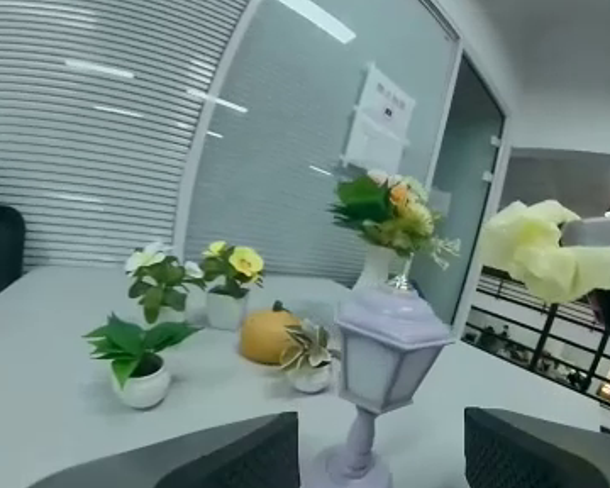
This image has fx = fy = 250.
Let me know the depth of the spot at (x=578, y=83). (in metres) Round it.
about 1.32 m
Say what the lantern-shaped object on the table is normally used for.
Giving light or decoration
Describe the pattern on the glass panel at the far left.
Thin horizontal stripes
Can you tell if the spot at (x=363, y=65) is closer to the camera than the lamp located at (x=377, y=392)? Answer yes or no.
no
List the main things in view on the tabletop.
There are several small potted plants, a vase of flowers, an orange pumpkin and a pale lantern.
